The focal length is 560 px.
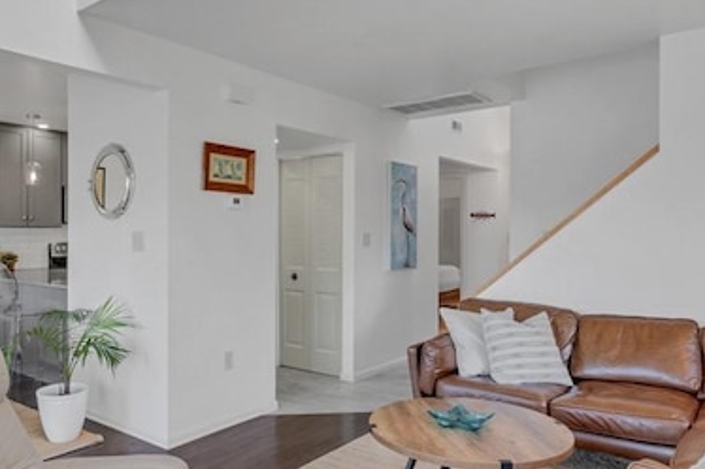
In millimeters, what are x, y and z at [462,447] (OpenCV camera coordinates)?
(420, 835, 2244)

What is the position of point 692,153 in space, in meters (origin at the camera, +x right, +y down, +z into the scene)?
(2.12, -0.50, 3.87)

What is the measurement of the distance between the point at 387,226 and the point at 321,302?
988mm

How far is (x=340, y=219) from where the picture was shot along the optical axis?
211 inches

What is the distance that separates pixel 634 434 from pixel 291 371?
3.28m

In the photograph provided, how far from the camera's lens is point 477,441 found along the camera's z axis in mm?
2318

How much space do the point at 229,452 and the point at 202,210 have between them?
5.19 ft

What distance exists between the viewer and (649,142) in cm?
486

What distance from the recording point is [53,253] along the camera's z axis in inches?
243

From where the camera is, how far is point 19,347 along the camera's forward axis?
495 cm

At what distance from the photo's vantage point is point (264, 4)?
302 cm

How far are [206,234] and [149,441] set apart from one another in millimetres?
1413

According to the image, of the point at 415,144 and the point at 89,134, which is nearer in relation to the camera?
the point at 89,134

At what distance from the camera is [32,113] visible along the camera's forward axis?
5.23m

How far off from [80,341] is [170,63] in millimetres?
1918

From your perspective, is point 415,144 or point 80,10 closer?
point 80,10

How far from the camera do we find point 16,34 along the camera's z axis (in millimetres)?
2703

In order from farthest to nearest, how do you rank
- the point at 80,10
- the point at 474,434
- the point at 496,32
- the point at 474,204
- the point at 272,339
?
the point at 474,204 → the point at 272,339 → the point at 496,32 → the point at 80,10 → the point at 474,434

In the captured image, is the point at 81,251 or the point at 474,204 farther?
the point at 474,204

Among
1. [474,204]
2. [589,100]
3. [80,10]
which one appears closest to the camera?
[80,10]

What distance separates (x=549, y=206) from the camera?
5.35 meters

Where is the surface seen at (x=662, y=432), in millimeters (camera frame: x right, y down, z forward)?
(1507, 982, 2956)

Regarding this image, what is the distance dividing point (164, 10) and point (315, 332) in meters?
3.43
